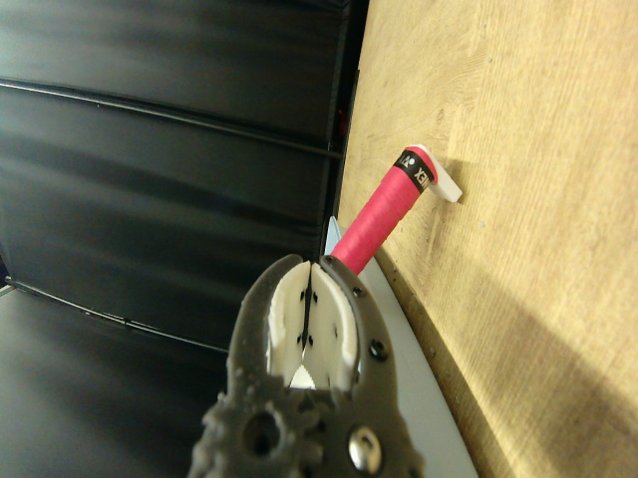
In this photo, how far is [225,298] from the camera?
2.461 ft

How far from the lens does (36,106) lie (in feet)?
2.232

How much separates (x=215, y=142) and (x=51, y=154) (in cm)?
41.3

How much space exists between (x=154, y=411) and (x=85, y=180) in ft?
1.820

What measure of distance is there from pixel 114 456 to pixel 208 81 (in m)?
0.821

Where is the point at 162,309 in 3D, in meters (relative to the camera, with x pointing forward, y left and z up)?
(0.776, 0.368, -0.250)

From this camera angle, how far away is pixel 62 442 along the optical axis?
2.051 feet

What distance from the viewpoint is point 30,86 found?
2.195 feet

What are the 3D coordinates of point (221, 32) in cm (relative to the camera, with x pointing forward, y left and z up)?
(60.3, 16.6, 37.0)

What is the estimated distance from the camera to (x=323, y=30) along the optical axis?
1.921ft

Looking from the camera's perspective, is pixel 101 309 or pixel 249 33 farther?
pixel 101 309

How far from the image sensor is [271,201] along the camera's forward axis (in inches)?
26.63

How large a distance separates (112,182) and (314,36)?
0.559 meters

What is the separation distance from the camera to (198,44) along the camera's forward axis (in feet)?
2.003

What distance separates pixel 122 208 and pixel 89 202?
0.299 ft

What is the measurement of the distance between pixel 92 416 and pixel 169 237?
422 millimetres

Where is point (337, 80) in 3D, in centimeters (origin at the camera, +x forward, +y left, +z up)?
(60.9, -7.0, 27.5)

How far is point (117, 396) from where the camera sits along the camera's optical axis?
66.2 cm

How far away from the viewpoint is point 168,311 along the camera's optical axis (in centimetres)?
77.5
